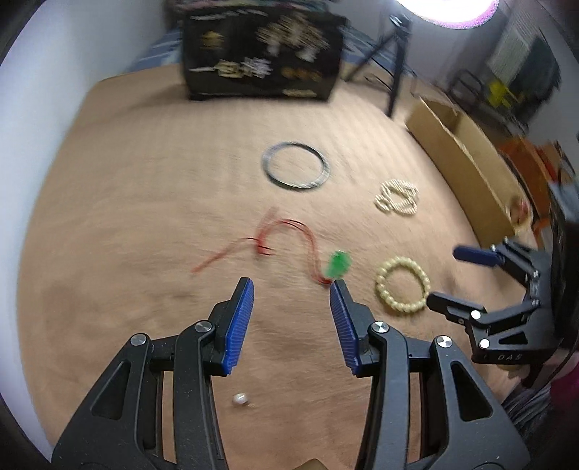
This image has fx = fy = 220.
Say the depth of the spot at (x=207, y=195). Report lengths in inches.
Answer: 8.1 inches
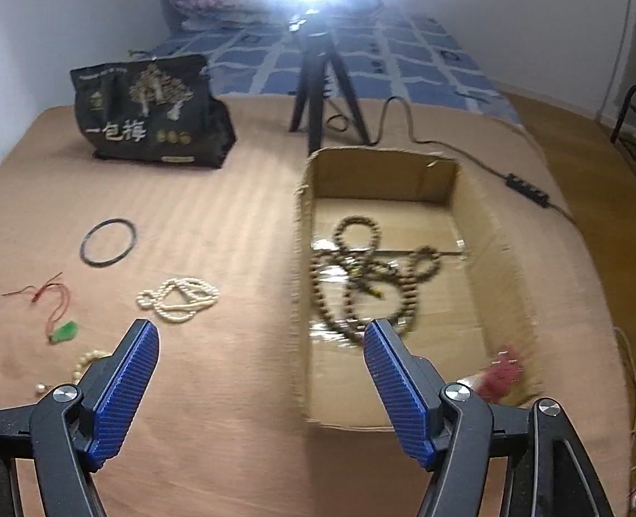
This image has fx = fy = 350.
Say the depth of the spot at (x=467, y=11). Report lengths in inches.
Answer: 46.0 inches
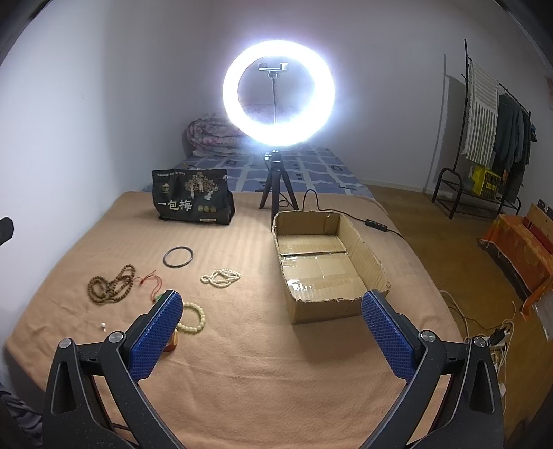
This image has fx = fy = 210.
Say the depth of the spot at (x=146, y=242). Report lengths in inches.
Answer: 18.8 inches
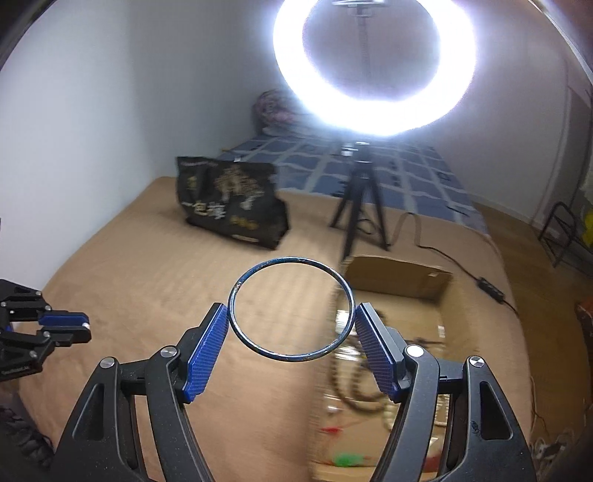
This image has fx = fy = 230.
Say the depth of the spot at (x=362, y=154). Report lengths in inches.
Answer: 11.5 inches
